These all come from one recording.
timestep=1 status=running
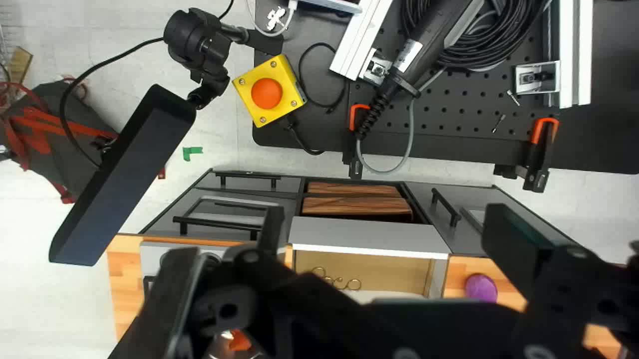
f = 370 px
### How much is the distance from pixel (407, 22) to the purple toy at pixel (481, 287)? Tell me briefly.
Around 565 mm, point to point.

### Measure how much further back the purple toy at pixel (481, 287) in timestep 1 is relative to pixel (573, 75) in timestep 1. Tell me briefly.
279 mm.

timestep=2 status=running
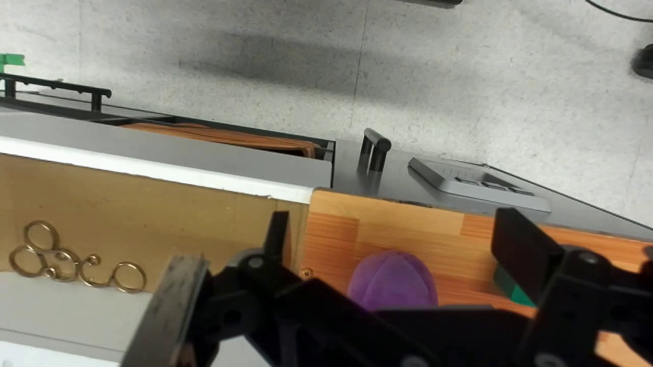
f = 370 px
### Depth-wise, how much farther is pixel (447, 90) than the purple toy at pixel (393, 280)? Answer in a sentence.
Pixel (447, 90) is farther by 588 mm.

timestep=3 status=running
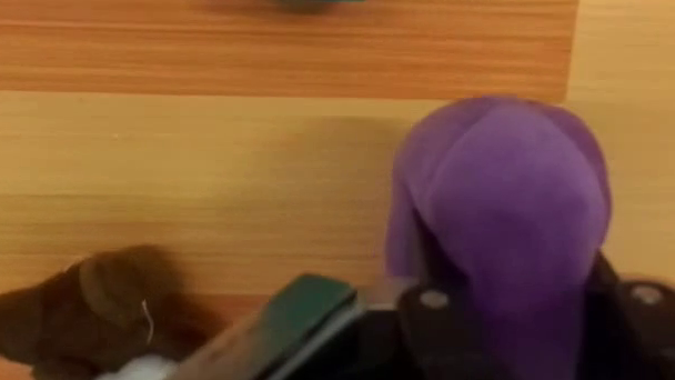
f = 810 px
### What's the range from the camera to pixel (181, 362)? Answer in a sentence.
Pixel (181, 362) sits about 112 mm away.

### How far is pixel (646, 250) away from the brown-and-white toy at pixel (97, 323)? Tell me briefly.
Somewhere around 145 mm.

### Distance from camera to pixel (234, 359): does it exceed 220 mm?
No

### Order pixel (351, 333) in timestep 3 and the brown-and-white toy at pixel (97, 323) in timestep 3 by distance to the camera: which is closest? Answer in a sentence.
The closer one is pixel (351, 333) in timestep 3.

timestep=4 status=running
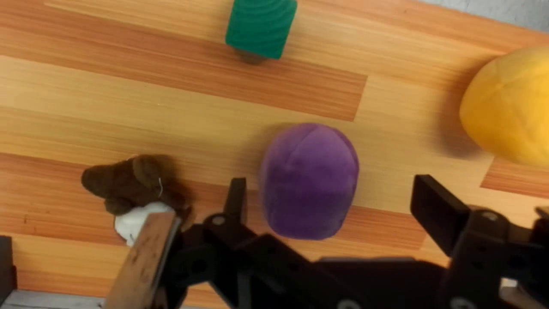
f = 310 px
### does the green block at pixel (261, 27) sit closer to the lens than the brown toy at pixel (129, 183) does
Yes

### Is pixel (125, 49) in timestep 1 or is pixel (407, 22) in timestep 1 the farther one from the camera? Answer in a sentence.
Pixel (125, 49) in timestep 1 is more distant.

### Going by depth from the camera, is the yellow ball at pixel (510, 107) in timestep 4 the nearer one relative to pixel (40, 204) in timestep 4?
Yes

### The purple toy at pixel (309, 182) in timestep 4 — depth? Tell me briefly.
About 173 mm.

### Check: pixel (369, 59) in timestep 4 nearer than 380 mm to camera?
Yes

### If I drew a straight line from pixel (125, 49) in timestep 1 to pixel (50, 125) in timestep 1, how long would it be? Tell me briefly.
Around 340 mm.

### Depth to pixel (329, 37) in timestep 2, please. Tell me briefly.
Depth: 823 mm.

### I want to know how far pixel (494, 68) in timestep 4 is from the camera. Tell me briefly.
Roughly 182 mm from the viewpoint.

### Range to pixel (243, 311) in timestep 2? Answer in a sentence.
The camera is 113 mm from pixel (243, 311) in timestep 2.

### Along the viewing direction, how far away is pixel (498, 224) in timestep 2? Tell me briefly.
159 mm from the camera.

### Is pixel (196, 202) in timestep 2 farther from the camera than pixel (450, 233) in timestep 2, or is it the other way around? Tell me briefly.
Pixel (196, 202) in timestep 2, I'd say.

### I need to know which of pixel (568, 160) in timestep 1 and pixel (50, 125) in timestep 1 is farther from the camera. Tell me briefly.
Pixel (50, 125) in timestep 1, by depth.

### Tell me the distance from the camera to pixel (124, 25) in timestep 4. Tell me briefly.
181 mm or so.

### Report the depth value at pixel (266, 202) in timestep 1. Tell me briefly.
Close to 1083 mm.

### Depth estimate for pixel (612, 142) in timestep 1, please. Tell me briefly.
560 mm, roughly.

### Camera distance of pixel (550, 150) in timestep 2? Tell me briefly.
857 mm from the camera.

